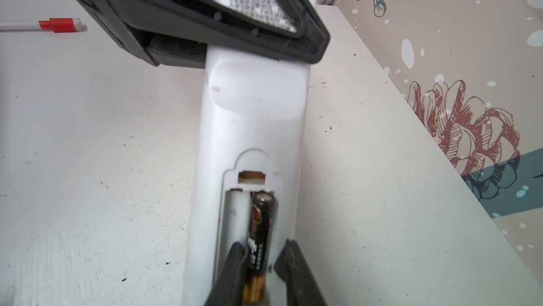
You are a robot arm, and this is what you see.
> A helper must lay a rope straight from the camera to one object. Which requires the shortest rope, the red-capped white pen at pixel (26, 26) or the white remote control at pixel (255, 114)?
the white remote control
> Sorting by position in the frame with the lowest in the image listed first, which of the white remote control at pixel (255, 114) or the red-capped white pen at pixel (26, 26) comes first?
the white remote control
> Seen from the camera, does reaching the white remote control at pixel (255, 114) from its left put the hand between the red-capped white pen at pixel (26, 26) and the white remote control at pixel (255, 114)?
yes
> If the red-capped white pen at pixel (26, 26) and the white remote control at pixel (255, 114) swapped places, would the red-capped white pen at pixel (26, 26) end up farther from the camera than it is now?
no
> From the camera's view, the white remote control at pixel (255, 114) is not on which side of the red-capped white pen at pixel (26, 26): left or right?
left
